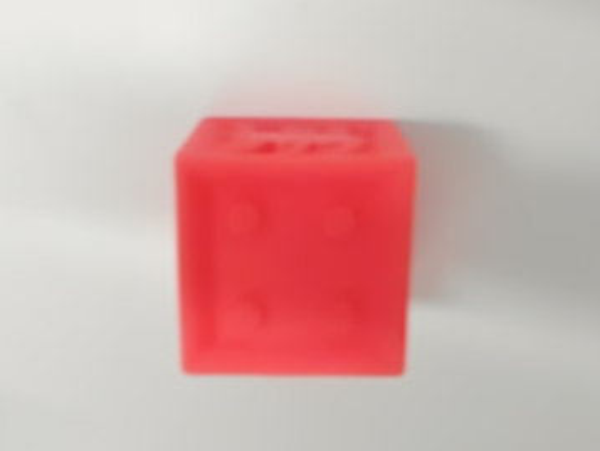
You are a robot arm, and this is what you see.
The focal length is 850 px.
Estimate how far from the lens pixel x=52, y=105 is. Round it. Spell it out.
=> nine inches
Estimate how far from the lens pixel x=394, y=86 is. Round it. Spell it out.
=> nine inches
Estimate how far from the lens pixel x=308, y=226 is. Round it. Spell it out.
=> eight inches
